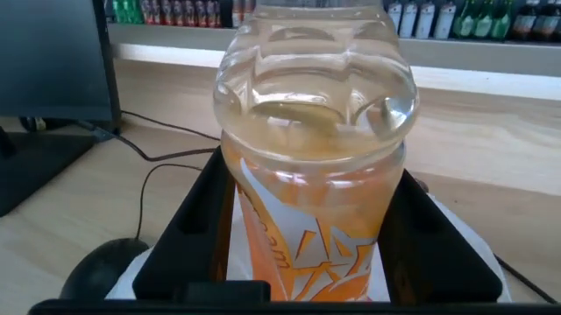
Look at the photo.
(1) Which is further off, point (89, 60) or point (493, 140)?
Solution: point (493, 140)
(2) Say the depth of point (474, 129). Give it in mm. Leave out the unit.
Solution: 372
(3) Estimate how far from the lens point (547, 188) is. Give it in mm. Leave out the unit.
Solution: 380
(4) Report the point-to-point distance between point (493, 140) and point (517, 65). Give it in mm. Leave out the unit.
Solution: 140
